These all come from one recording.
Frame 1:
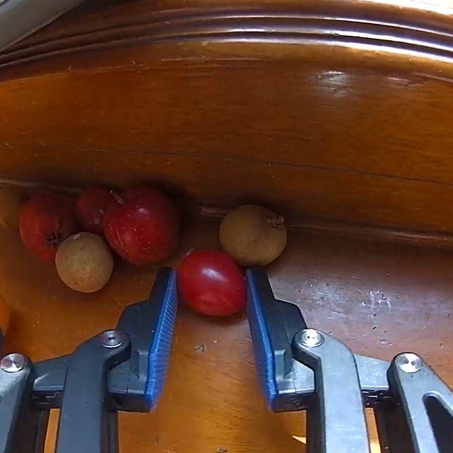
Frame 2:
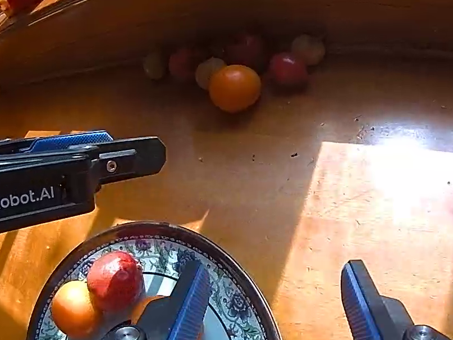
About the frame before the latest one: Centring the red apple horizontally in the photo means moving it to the right.
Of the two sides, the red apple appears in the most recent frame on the left.
